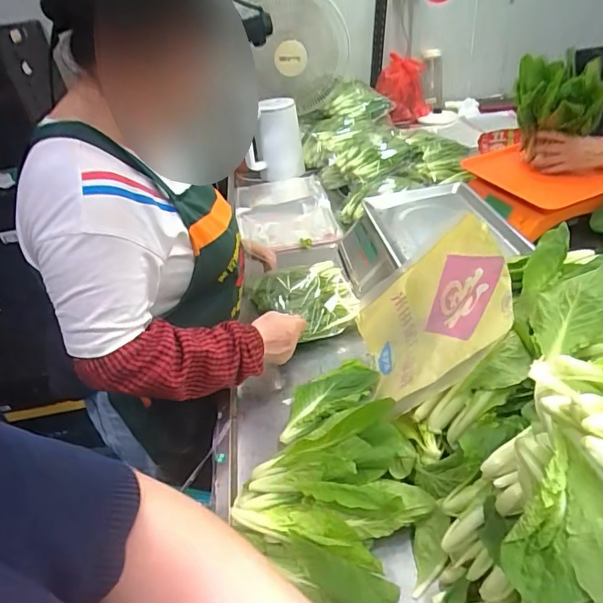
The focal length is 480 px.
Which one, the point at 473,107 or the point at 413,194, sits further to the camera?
the point at 473,107

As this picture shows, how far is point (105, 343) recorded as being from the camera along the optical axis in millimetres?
619

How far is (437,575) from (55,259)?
0.581 metres

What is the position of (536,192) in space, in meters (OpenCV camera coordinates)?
(0.519, -0.240, 1.051)

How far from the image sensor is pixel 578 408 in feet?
1.204

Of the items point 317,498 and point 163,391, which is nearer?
point 317,498

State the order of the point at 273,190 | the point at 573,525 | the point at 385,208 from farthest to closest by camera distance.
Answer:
the point at 273,190, the point at 385,208, the point at 573,525

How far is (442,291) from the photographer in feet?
2.334

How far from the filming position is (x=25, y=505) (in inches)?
9.48

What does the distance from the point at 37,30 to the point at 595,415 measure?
5.573 feet

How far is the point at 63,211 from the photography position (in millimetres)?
569

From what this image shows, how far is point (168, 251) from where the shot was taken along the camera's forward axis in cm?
68.0

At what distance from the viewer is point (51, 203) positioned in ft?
1.878

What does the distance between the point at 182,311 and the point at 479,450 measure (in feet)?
1.557

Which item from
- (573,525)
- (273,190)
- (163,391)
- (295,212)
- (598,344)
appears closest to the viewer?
(573,525)

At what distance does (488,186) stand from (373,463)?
2.480 feet

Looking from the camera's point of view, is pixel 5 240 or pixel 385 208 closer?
pixel 385 208

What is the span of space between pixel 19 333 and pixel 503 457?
66.29 inches

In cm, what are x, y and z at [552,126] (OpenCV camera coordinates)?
(51.4, -36.0, 97.5)

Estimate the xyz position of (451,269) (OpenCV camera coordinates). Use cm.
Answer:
(22.1, -4.7, 70.2)

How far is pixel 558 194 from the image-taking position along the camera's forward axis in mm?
1021

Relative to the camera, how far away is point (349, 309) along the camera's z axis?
0.897 metres

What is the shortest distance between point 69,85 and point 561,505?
2.529 feet
